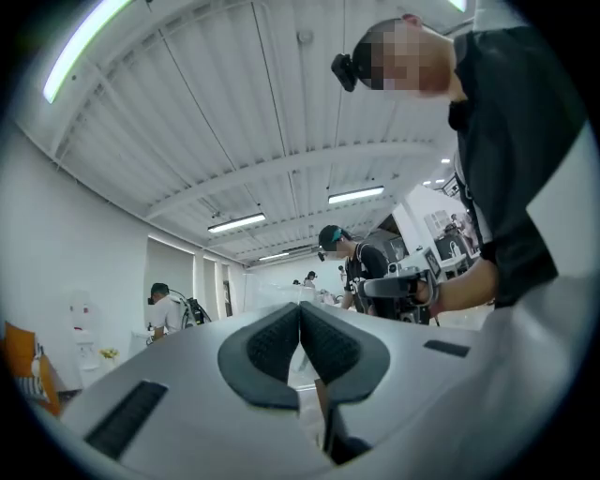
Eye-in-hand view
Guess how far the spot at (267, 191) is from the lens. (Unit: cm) 239.1 cm
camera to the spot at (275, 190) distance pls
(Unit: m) 2.408 m
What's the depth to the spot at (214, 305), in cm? 347.6 cm
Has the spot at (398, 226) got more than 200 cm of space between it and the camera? yes
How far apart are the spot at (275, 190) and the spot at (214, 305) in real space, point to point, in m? 3.600 m
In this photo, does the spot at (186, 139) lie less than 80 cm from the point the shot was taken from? no
